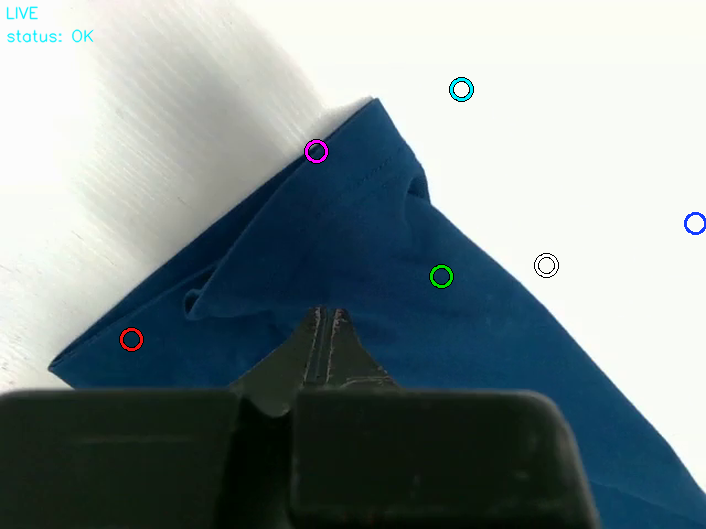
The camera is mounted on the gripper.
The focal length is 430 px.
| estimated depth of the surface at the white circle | 7.7 inches |
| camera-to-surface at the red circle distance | 7.7 inches |
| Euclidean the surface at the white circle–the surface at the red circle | 7.5 inches |
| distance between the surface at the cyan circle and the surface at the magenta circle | 2.3 inches |
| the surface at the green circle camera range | 7.3 inches |
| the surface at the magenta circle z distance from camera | 6.4 inches |
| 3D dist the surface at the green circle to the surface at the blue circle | 4.6 inches |
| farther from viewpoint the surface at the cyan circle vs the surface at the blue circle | The surface at the blue circle |
